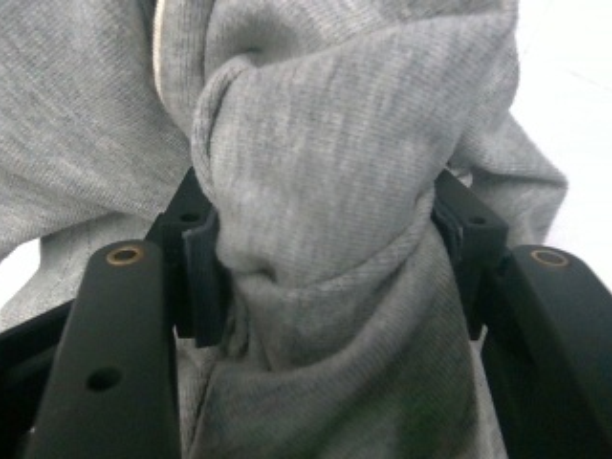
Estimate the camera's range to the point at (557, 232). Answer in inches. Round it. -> Roughly 7 in from the viewpoint.
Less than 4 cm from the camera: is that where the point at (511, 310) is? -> no
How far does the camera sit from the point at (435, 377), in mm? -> It's about 83 mm away.
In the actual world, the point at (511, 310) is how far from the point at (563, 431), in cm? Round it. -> Around 2 cm, point to point.
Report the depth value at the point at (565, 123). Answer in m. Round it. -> Around 0.19 m.
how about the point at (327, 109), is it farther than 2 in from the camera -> yes
